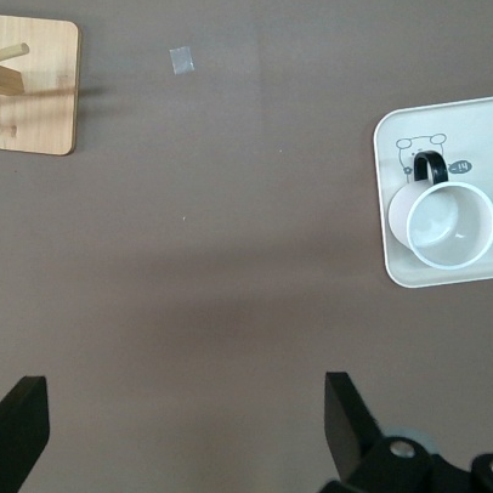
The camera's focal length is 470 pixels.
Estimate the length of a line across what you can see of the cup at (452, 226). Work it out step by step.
Actual size ≈ 11.0 cm
Endpoints: (405, 186), (483, 253)
Apparent size = √((483 - 405)² + (253 - 186)²) = 103 px
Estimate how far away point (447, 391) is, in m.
0.598
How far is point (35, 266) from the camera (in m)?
0.601
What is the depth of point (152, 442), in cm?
62.3
